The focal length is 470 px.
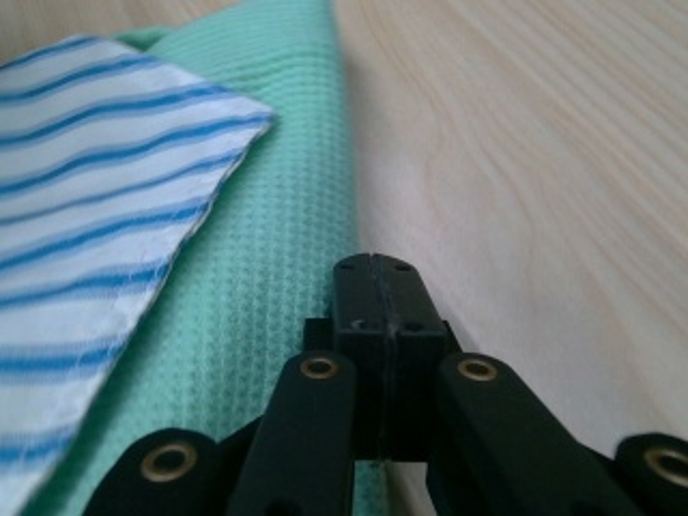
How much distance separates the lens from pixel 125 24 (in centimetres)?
17.0

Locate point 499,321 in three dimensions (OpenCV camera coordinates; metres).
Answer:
(0.038, 0.015, 0.115)

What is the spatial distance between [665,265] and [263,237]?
10.1cm

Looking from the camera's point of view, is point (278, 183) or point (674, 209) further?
point (674, 209)

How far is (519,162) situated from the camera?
5.36 inches

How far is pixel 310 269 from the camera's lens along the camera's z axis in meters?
0.093

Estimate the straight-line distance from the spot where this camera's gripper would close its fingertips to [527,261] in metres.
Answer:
0.045

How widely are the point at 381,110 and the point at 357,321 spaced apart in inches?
3.62

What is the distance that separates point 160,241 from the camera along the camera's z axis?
0.092m

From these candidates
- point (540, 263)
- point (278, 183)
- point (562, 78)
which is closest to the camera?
point (278, 183)

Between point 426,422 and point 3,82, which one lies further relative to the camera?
point 3,82

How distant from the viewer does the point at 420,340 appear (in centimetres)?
7.1

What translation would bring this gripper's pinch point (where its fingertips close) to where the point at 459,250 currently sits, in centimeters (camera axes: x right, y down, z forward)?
(2.6, -0.8, 1.2)

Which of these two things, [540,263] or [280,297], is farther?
[540,263]

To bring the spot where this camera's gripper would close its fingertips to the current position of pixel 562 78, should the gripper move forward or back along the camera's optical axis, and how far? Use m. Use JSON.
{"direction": "forward", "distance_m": 0.037}

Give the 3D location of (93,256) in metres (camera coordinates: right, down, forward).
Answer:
(-0.051, 0.000, 0.093)

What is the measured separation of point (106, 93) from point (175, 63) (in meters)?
0.021

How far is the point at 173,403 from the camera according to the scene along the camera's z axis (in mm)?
82

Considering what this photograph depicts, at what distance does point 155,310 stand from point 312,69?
69 millimetres

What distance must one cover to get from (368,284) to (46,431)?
63mm

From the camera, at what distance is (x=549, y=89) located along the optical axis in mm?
148

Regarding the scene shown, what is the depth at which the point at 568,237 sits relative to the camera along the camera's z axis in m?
0.125

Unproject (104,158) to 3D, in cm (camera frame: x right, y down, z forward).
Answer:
(-5.7, -2.4, 10.8)

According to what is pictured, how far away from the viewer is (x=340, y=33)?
6.44 inches

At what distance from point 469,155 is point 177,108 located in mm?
82

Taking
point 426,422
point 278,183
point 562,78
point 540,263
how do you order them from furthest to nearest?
point 562,78 > point 540,263 > point 278,183 > point 426,422

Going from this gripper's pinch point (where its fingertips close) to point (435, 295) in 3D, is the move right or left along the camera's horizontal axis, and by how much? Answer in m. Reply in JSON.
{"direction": "right", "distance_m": 0.019}
